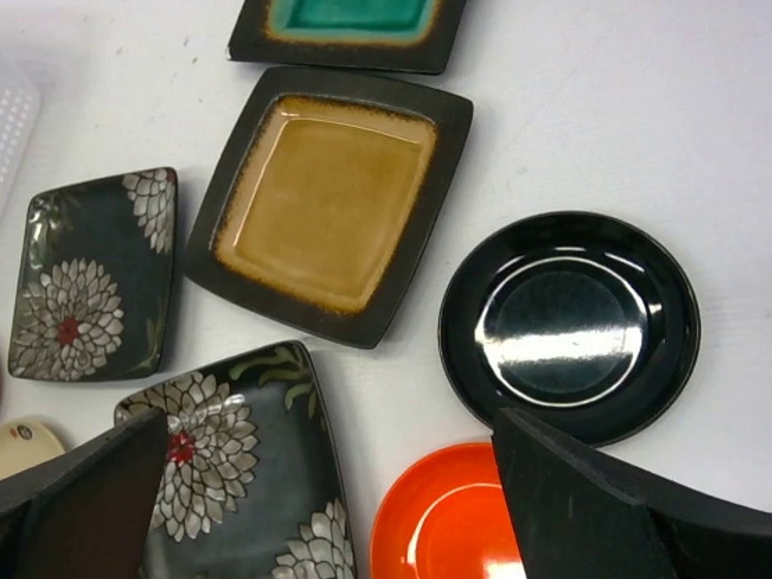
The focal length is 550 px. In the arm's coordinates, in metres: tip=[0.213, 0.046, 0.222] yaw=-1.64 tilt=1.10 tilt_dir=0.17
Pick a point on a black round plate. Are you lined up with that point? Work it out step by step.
Black round plate: pixel (569, 326)
Going straight down, the gripper lands at: (474, 440)
Offset right in the picture: about 0.061 m
Offset up in the picture: about 0.069 m
Picture right, in the arm's axes = (cos(yaw), sin(yaw)) = (cos(-1.64), sin(-1.64)) = (-0.069, -0.998)
Picture up, in the arm's axes = (-sin(yaw), cos(yaw)) = (0.998, -0.069)
Move = offset right * picture right + offset up * picture up = 0.061 * (-0.069, -0.998) + 0.069 * (0.998, -0.069) = (0.065, -0.066) m
Goal = tip + move = (0.213, 0.046) + (0.065, -0.066) = (0.278, -0.020) m
Distance to move = sqrt(0.065^2 + (-0.066)^2) = 0.093 m
Lined up (within 0.02 m)? 0.093 >= 0.02, so no
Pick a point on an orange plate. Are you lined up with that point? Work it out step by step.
Orange plate: pixel (445, 562)
Going straight down, the gripper lands at: (474, 440)
Offset right in the picture: about -0.024 m
Offset up in the picture: about -0.077 m
Picture right, in the arm's axes = (cos(yaw), sin(yaw)) = (cos(-1.64), sin(-1.64)) = (-0.069, -0.998)
Picture up, in the arm's axes = (-sin(yaw), cos(yaw)) = (0.998, -0.069)
Move = offset right * picture right + offset up * picture up = -0.024 * (-0.069, -0.998) + (-0.077) * (0.998, -0.069) = (-0.075, 0.029) m
Goal = tip + move = (0.213, 0.046) + (-0.075, 0.029) = (0.138, 0.075) m
Distance to move = sqrt((-0.075)^2 + 0.029^2) = 0.080 m
Lined up (within 0.02 m)? 0.080 >= 0.02, so no
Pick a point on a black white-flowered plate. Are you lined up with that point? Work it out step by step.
Black white-flowered plate: pixel (248, 550)
Going straight down, the gripper lands at: (474, 440)
Offset right in the picture: about -0.170 m
Offset up in the picture: about -0.077 m
Picture right, in the arm's axes = (cos(yaw), sin(yaw)) = (cos(-1.64), sin(-1.64)) = (-0.069, -0.998)
Picture up, in the arm's axes = (-sin(yaw), cos(yaw)) = (0.998, -0.069)
Move = offset right * picture right + offset up * picture up = -0.170 * (-0.069, -0.998) + (-0.077) * (0.998, -0.069) = (-0.065, 0.175) m
Goal = tip + move = (0.213, 0.046) + (-0.065, 0.175) = (0.148, 0.221) m
Distance to move = sqrt((-0.065)^2 + 0.175^2) = 0.187 m
Lined up (within 0.02 m)? 0.187 >= 0.02, so no
